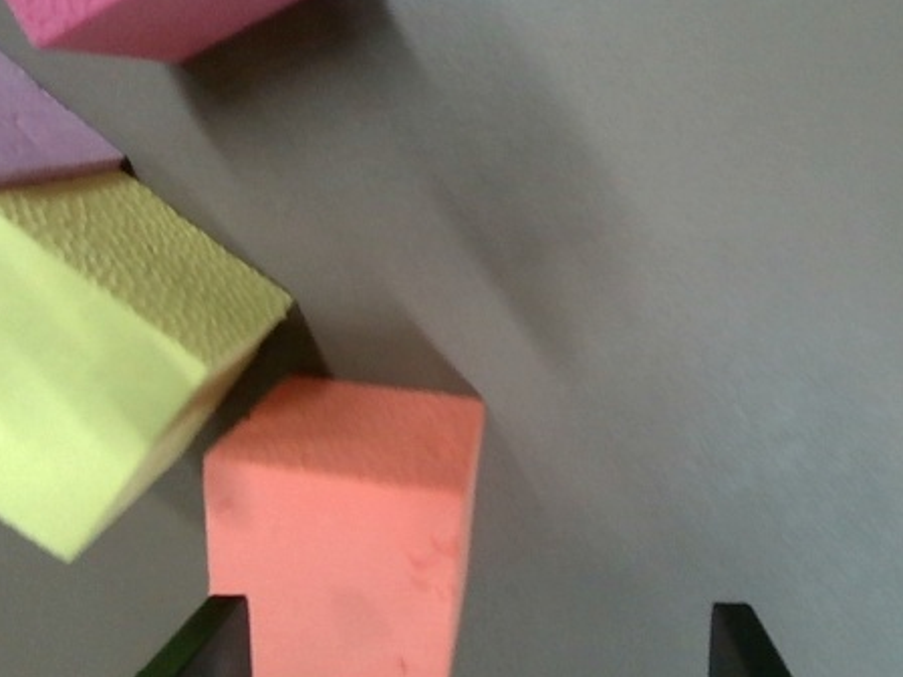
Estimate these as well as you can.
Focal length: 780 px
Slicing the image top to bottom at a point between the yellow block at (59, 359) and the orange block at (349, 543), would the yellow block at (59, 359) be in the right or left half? Left
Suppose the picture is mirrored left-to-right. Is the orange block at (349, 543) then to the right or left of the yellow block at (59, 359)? Left
